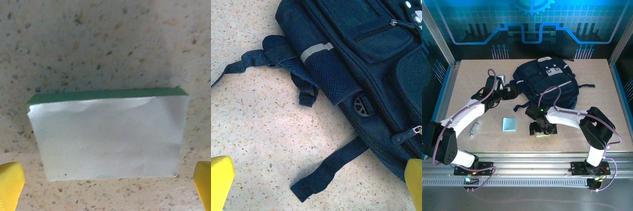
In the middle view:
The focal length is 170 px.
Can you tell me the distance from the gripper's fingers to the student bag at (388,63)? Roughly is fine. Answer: 209 mm.
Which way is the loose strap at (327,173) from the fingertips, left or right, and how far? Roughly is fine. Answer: 12 mm to the right.
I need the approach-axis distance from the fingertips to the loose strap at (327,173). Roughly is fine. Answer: 98 mm.
